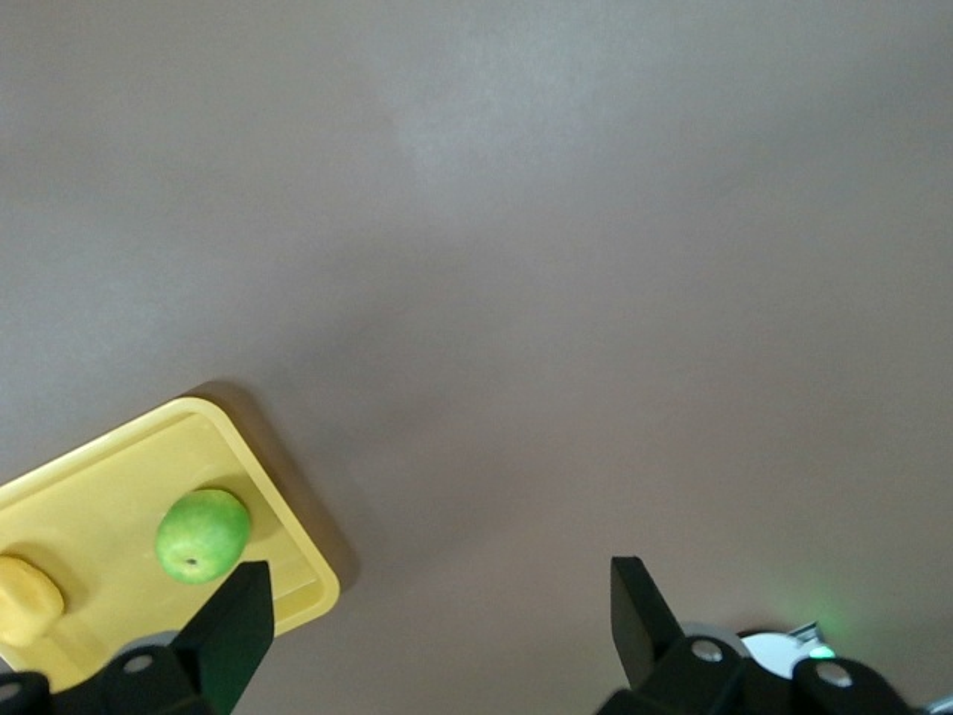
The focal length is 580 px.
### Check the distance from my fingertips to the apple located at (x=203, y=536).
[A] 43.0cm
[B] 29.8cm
[A]

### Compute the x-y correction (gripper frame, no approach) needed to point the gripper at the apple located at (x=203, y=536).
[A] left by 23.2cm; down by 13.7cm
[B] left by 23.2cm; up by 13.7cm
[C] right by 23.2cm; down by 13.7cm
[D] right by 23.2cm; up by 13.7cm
[A]

